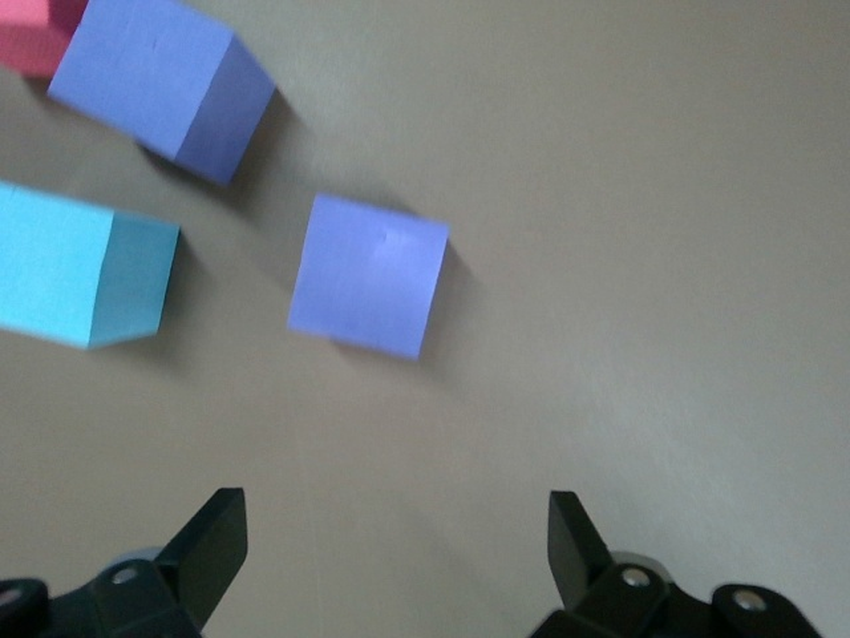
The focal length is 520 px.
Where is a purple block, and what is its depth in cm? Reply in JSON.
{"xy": [369, 259], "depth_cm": 22.3}
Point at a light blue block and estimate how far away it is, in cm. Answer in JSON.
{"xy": [84, 266], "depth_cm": 22.1}
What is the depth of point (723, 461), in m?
0.29
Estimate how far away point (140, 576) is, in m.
0.10
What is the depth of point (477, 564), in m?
0.30
